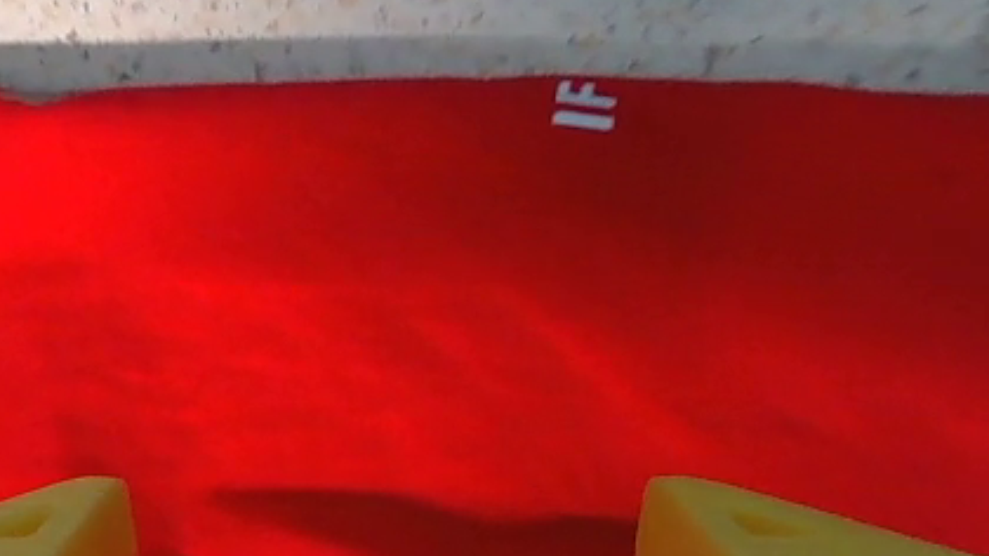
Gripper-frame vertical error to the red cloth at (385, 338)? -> 2.1 cm down
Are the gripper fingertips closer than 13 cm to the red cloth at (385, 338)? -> Yes
